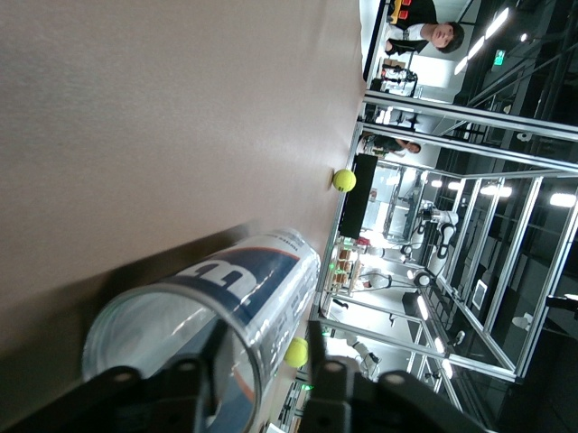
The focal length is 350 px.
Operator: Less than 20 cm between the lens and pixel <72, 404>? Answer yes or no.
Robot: Yes
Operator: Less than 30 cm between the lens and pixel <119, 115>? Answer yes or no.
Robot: Yes
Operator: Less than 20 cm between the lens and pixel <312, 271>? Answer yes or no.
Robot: No
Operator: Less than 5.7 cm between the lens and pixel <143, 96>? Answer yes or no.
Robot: No
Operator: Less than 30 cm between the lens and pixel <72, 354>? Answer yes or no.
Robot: Yes
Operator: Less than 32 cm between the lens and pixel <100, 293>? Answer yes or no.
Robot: Yes
